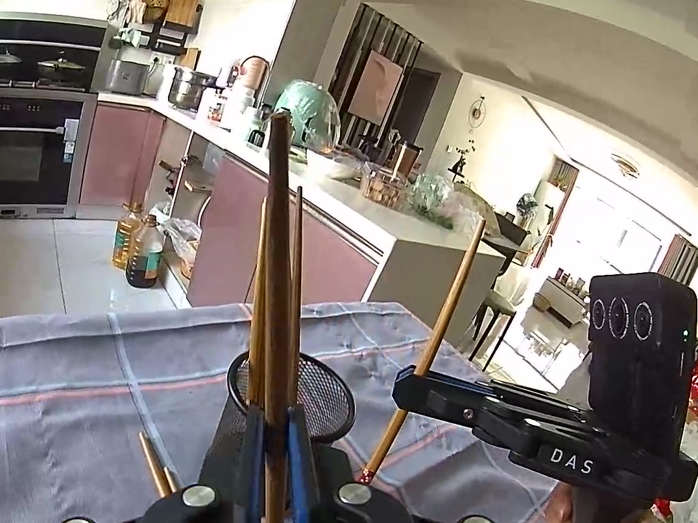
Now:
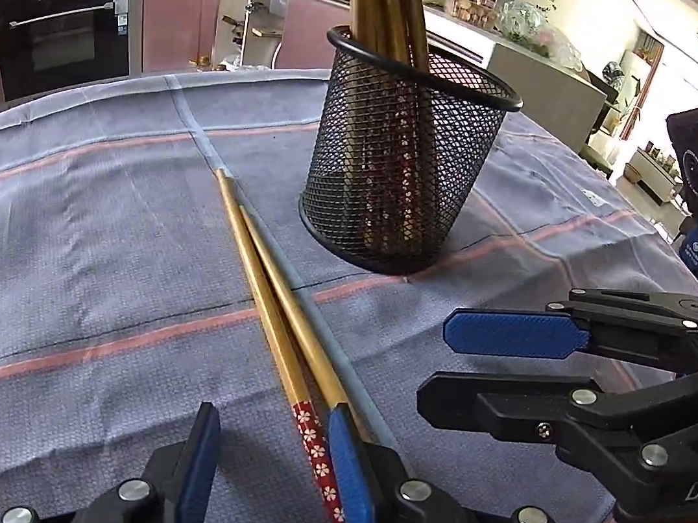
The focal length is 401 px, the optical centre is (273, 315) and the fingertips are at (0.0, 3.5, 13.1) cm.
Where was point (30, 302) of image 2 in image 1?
out of view
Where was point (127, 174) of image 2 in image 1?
[86, 426]
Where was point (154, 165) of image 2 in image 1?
[104, 420]
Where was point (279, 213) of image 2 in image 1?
[191, 470]
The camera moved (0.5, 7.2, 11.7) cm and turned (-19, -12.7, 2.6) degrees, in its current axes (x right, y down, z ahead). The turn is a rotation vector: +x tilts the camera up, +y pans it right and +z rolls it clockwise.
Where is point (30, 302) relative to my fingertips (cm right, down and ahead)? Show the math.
In image 1: out of view, so can't triangulate
Estimated depth ≈ 14.6 cm
Right of the camera ≈ -10.2 cm
Down from the camera ≈ -0.5 cm
From the fingertips = (right, down, depth) - fingertips = (-10.2, -0.5, 14.6) - (0.0, 3.5, 13.1) = (-10.2, -4.0, 1.5) cm
Is that point where the fingertips would close? no
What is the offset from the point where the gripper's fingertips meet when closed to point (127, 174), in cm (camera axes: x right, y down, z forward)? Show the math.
In image 1: (86, 426)
Lens distortion: too large to triangulate
Estimated depth ≈ 20.8 cm
Right of the camera ≈ -8.4 cm
Down from the camera ≈ -8.1 cm
From the fingertips = (right, down, depth) - fingertips = (-8.4, -8.1, 20.8) - (0.0, 3.5, 13.1) = (-8.4, -11.6, 7.7) cm
Is that point where the fingertips would close? no
